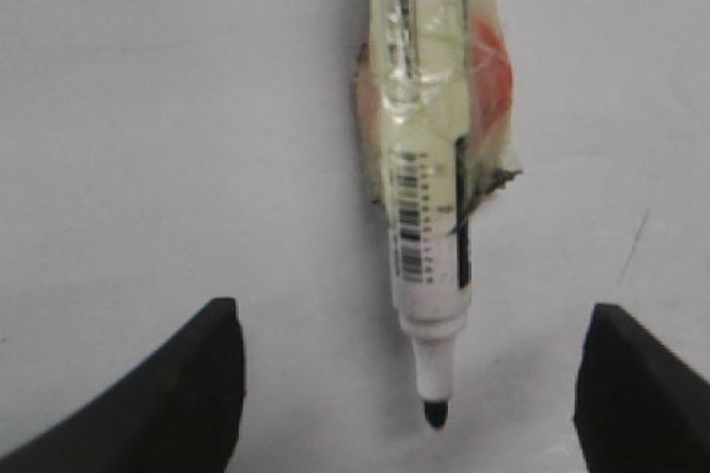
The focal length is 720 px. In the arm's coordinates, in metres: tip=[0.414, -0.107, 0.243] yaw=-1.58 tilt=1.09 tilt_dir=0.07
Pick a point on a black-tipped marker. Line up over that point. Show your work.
Black-tipped marker: at (434, 409)
Going straight down, the gripper lands at: (435, 450)
Offset right in the picture ≈ 0.001 m
Offset up in the picture ≈ 0.005 m
Picture right, in the arm's axes = (cos(yaw), sin(yaw)) = (cos(-1.58), sin(-1.58)) = (-0.009, -1.000)
Picture up, in the arm's axes = (-sin(yaw), cos(yaw)) = (1.000, -0.009)
Move = offset right * picture right + offset up * picture up = 0.001 * (-0.009, -1.000) + 0.005 * (1.000, -0.009) = (0.005, -0.001) m
Target = tip + move = (0.414, -0.107) + (0.005, -0.001) = (0.419, -0.108) m
Length of the move = sqrt(0.005^2 + (-0.001)^2) = 0.005 m
Lined up already (within 0.02 m)? 0.005 < 0.02, so yes
